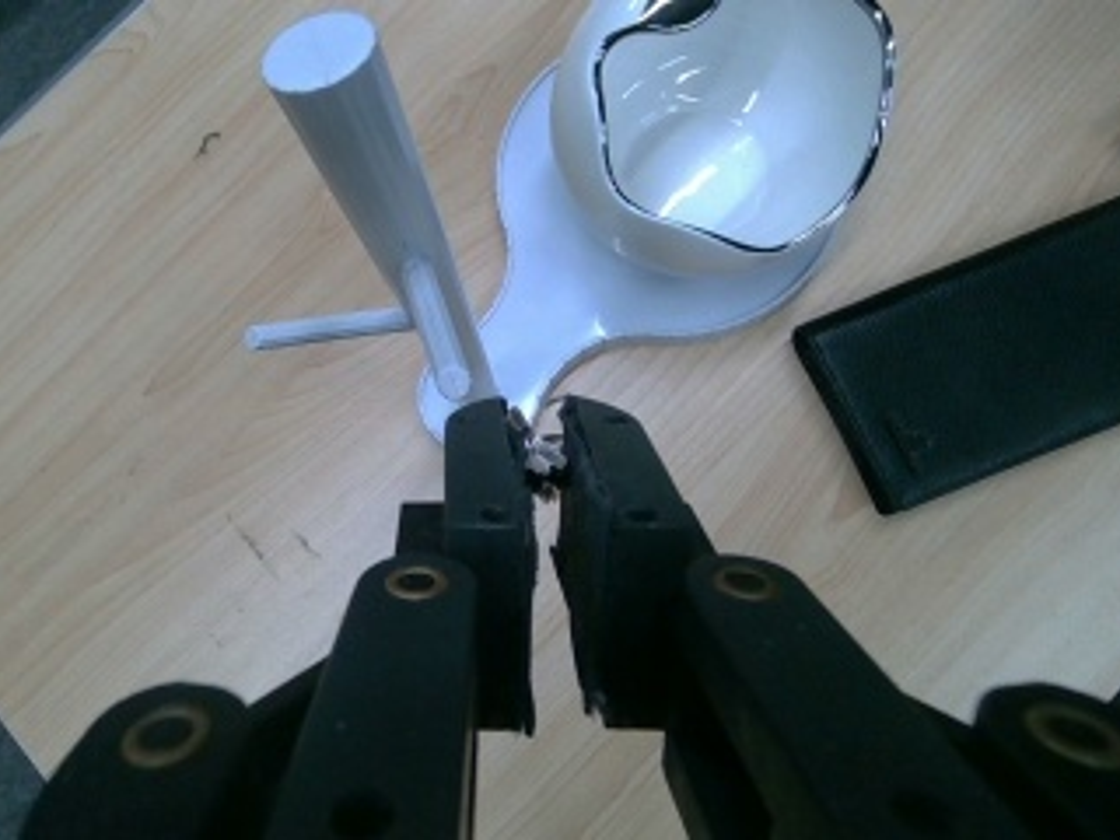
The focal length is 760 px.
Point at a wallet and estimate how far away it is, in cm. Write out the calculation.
Location: (1023, 348)
Endpoints: (992, 250), (1069, 442)
Size in pixels = sqrt((1069 - 992)**2 + (442 - 250)**2) = 207 px
Real size ~ 9.0 cm
Depth = focal length * real size / size in pixels = 760 * 9.0 / 207 = 33.0 cm
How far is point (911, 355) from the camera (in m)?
0.34
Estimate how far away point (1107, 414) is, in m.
0.32
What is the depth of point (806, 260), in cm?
35.3
